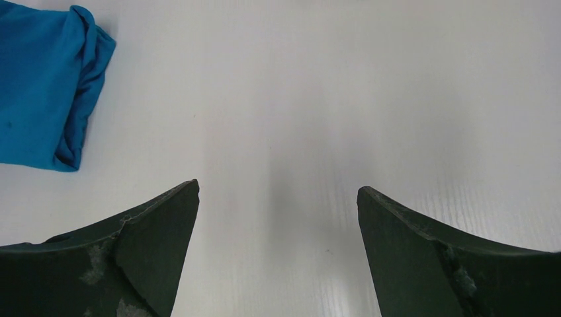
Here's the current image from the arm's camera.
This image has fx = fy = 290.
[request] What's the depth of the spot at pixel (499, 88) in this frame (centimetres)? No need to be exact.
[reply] Close to 21 centimetres.
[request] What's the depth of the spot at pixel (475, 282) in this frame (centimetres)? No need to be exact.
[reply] Close to 6 centimetres.
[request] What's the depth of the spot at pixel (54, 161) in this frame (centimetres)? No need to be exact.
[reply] Close to 31 centimetres.
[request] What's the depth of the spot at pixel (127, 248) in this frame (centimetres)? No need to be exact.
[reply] Close to 8 centimetres.
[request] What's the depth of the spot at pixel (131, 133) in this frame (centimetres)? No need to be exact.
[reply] Close to 31 centimetres.
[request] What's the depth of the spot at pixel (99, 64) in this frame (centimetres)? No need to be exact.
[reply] Close to 34 centimetres.
